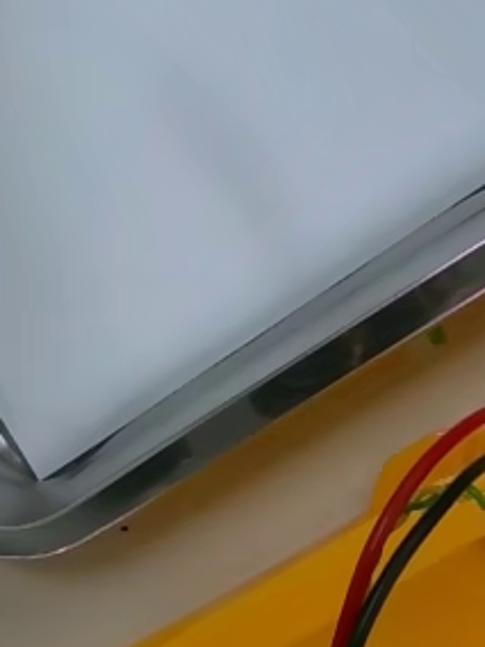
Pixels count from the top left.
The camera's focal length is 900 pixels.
Prompt: What's the depth of the surface at (449, 272) in this frame?
(A) 129 mm
(B) 221 mm
(C) 379 mm
(D) 649 mm
Response: B

Prompt: Depth to the surface at (313, 215), please.
(A) 174 mm
(B) 250 mm
Response: B

Prompt: Depth to the surface at (17, 247), please.
(A) 265 mm
(B) 478 mm
(C) 862 mm
Response: A

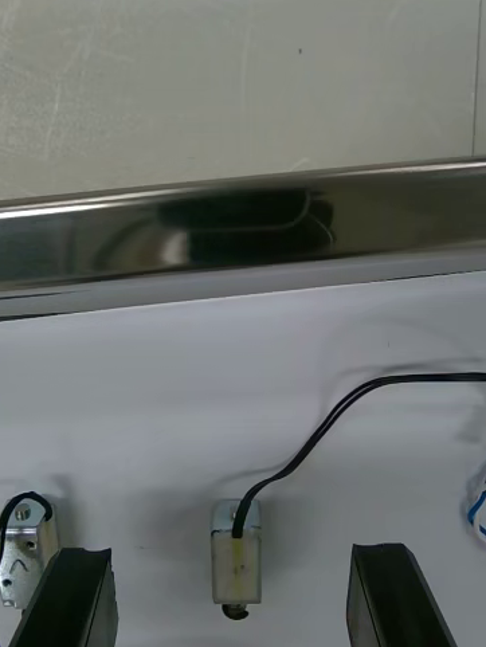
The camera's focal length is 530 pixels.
Prompt: What's the depth of the metal tray located at (253, 228) in this frame?
(A) 113 mm
(B) 30 mm
(C) 72 mm
(D) 46 mm
Response: C

Prompt: Depth to the surface at (180, 328), please.
(A) 447 mm
(B) 218 mm
(C) 107 mm
Response: C

Prompt: Depth to the surface at (340, 388), please.
(A) 214 mm
(B) 784 mm
(C) 410 mm
(D) 112 mm
Response: D

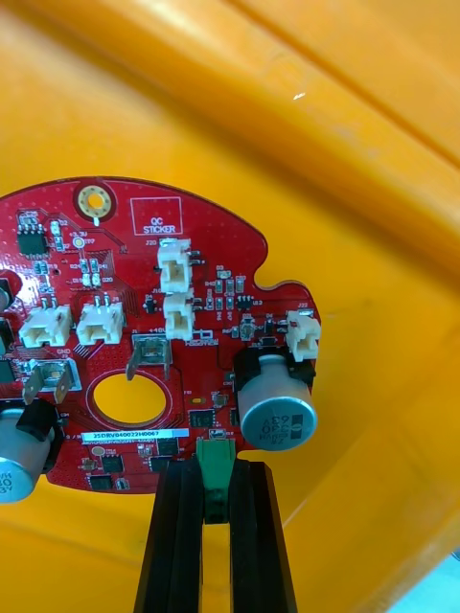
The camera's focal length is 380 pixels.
Prompt: What's the depth of the surface at (207, 137) in this frame?
(A) 299 mm
(B) 1087 mm
(C) 570 mm
(D) 157 mm
Response: D

Prompt: Depth to the surface at (33, 131), please.
(A) 152 mm
(B) 82 mm
Response: A

Prompt: Depth to the surface at (386, 465), please.
(A) 205 mm
(B) 628 mm
(C) 432 mm
(D) 297 mm
Response: A

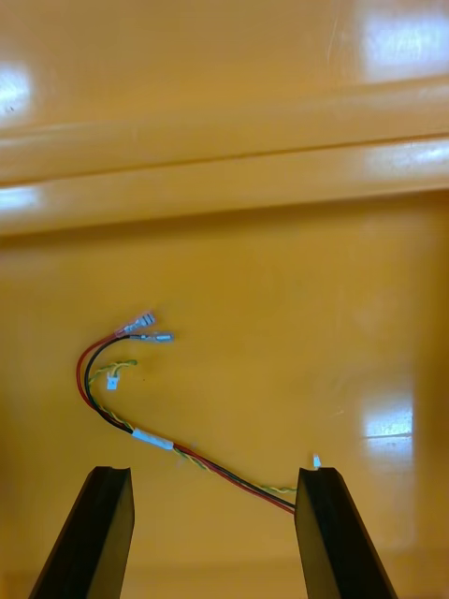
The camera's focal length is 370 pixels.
Prompt: What's the depth of the surface at (325, 461) in this frame?
(A) 49 mm
(B) 103 mm
(C) 464 mm
(D) 219 mm
Response: D

Prompt: Depth to the surface at (193, 371), please.
(A) 201 mm
(B) 429 mm
Response: A

Prompt: Depth to the surface at (433, 327), please.
(A) 193 mm
(B) 101 mm
Response: A

